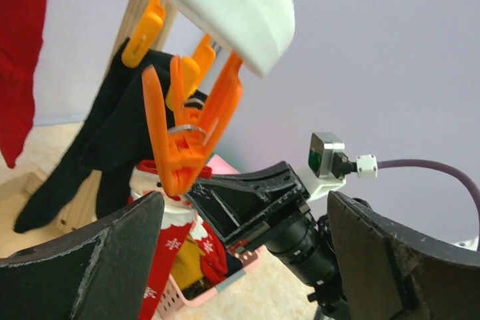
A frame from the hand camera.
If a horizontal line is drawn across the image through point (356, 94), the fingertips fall below it.
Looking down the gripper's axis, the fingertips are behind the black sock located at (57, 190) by 7.6 cm.
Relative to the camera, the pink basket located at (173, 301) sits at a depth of 44.3 cm.
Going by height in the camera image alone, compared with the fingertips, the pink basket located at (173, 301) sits lower.
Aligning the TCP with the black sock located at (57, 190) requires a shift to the left.
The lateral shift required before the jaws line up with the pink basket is 10.9 cm left.
